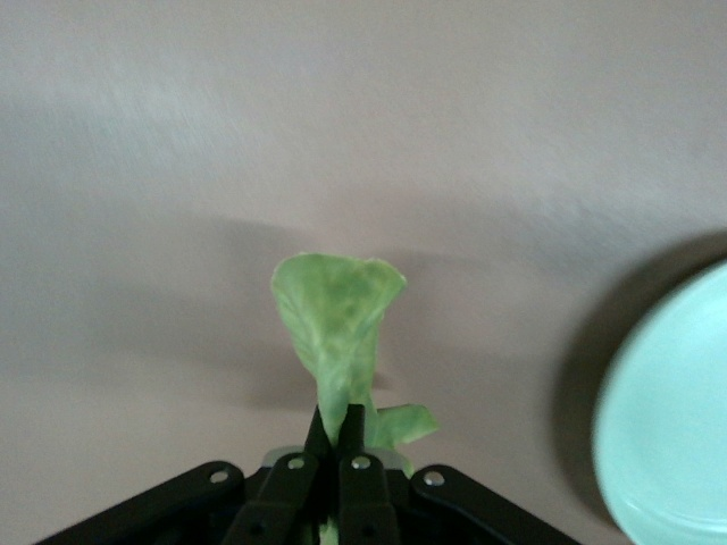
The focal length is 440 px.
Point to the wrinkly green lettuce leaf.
x=336, y=312

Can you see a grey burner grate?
No.

